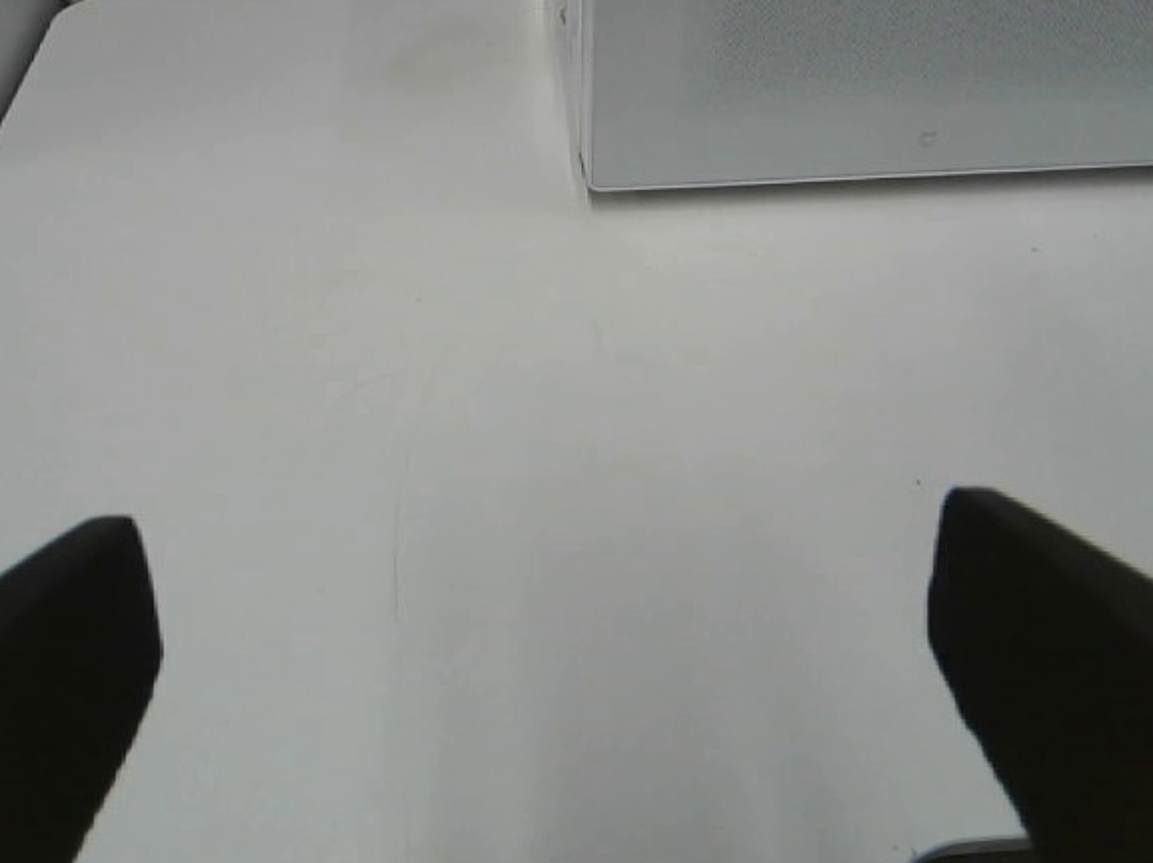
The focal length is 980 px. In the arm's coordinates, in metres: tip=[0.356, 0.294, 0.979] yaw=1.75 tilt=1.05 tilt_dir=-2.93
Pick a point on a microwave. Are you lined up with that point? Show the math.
Microwave: pixel (872, 56)
Where the gripper would land if lowered straight down: below the picture
Gap right in the picture ≈ 0.150 m
Gap up in the picture ≈ 0.358 m
Picture right, in the arm's axes = (cos(yaw), sin(yaw)) = (cos(1.75), sin(1.75)) = (-0.178, 0.984)
Picture up, in the arm's axes = (-sin(yaw), cos(yaw)) = (-0.984, -0.178)
Move = gap right · picture right + gap up · picture up = 0.150 · (-0.178, 0.984) + 0.358 · (-0.984, -0.178) = (-0.379, 0.084) m
New position = tip + move = (0.356, 0.294) + (-0.379, 0.084) = (-0.023, 0.378) m
Length of the move = √((-0.379)² + 0.084²) = 0.388 m
Lined up (within 0.02 m)? 0.388 ≥ 0.02, so no
